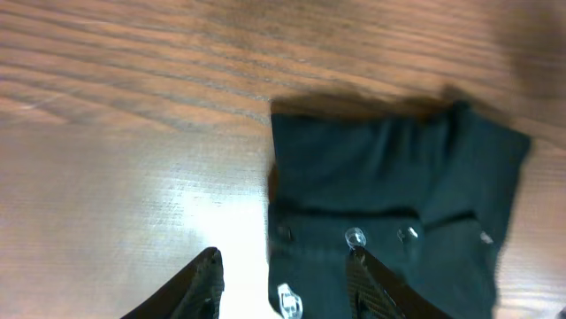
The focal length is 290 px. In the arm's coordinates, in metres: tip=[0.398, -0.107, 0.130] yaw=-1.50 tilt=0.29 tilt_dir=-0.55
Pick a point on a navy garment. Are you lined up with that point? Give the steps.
Navy garment: pixel (395, 176)
Where the gripper would land: (254, 165)
Offset right in the picture ≈ 0.093 m
Offset up in the picture ≈ 0.000 m
Picture right, in the arm's axes = (cos(yaw), sin(yaw)) = (cos(-1.50), sin(-1.50)) = (0.071, -0.997)
Picture up, in the arm's axes = (-sin(yaw), cos(yaw)) = (0.997, 0.071)
Move = offset right × picture right + offset up × picture up = 0.093 × (0.071, -0.997) + 0.000 × (0.997, 0.071) = (0.007, -0.093) m
New position = tip + move = (0.398, -0.107) + (0.007, -0.093) = (0.405, -0.200) m
Length of the move = √(0.007² + (-0.093)²) = 0.093 m
Lined up (within 0.02 m)? 0.093 ≥ 0.02, so no
